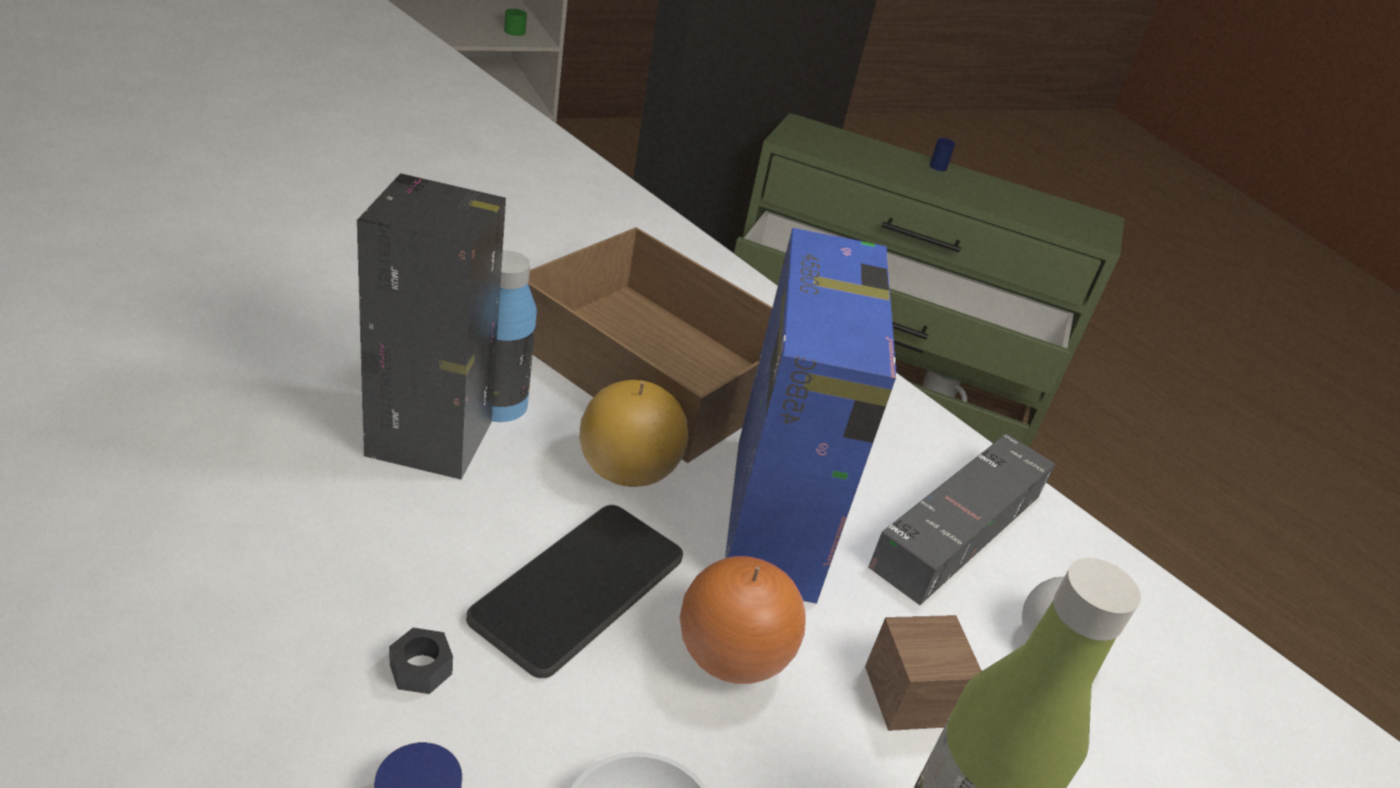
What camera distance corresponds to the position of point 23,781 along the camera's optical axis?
53.1 cm

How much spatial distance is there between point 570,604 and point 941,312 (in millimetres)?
1317

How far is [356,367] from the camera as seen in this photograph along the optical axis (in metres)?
0.830

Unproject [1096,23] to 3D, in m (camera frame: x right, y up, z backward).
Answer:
(1.450, 1.355, -3.893)

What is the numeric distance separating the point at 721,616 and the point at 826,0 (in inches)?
68.72

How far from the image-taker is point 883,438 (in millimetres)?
872

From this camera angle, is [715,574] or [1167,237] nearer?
[715,574]

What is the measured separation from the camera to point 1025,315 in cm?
198.0

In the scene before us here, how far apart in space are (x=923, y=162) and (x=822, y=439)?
1499 millimetres

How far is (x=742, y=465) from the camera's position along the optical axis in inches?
29.16

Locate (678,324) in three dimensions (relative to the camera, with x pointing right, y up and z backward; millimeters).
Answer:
(-19, 62, -948)

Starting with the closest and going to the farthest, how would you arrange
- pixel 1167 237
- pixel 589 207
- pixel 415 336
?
pixel 415 336
pixel 589 207
pixel 1167 237

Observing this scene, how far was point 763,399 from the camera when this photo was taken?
67.2 centimetres

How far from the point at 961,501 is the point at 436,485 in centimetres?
37.3

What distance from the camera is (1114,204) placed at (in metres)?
3.457

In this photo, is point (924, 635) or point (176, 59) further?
point (176, 59)

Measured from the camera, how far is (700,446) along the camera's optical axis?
808mm
